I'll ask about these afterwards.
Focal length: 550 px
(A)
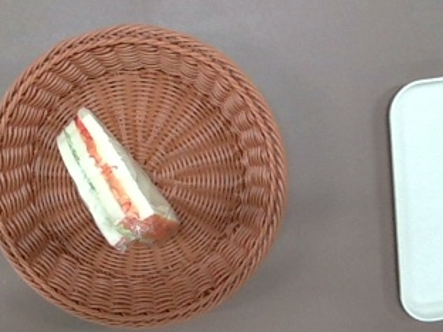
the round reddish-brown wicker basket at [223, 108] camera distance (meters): 0.560
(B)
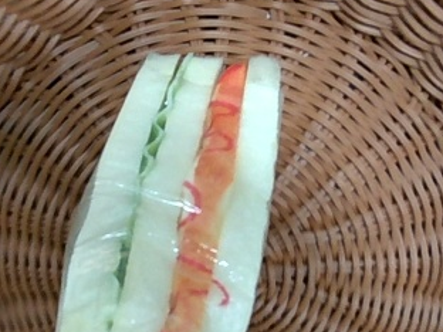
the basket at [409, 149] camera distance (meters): 0.228
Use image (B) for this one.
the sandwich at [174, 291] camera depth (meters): 0.140
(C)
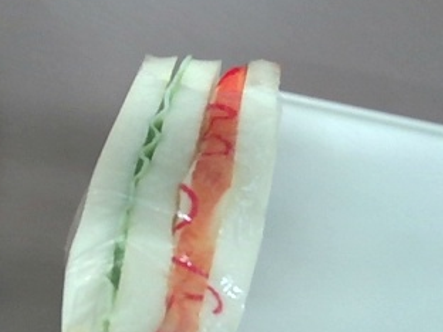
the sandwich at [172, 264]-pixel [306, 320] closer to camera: sandwich at [172, 264]
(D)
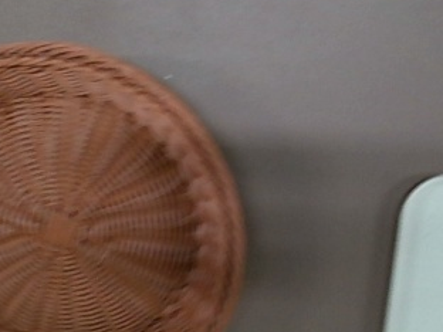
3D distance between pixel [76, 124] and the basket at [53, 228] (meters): 0.089
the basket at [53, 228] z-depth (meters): 0.443
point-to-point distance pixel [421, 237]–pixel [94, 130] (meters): 0.271
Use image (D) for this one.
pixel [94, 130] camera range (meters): 0.428
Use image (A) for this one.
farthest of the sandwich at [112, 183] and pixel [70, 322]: pixel [70, 322]
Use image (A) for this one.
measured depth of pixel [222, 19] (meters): 0.571
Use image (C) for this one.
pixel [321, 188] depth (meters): 0.338
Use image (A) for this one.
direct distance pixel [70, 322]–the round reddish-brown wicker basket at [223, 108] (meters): 0.287
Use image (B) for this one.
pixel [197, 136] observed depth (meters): 0.163
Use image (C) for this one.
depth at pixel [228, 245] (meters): 0.152
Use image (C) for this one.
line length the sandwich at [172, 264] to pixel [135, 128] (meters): 0.052
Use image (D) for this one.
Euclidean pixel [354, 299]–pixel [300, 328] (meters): 0.051
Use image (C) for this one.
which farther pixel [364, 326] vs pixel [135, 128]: pixel [364, 326]
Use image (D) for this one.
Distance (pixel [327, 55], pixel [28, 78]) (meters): 0.221
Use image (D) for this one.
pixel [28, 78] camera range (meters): 0.398
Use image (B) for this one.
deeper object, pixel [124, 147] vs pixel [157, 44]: pixel [157, 44]
